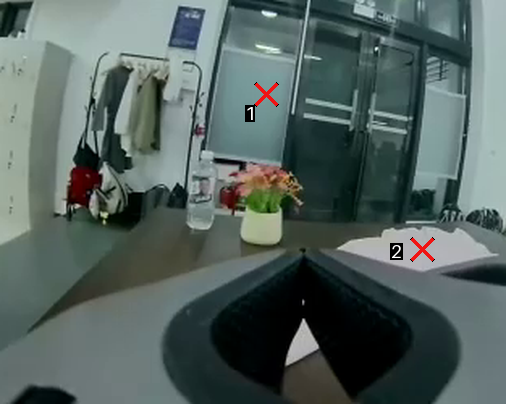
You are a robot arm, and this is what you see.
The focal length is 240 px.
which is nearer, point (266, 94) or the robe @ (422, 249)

the robe @ (422, 249)

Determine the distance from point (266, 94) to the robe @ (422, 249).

about 235 cm

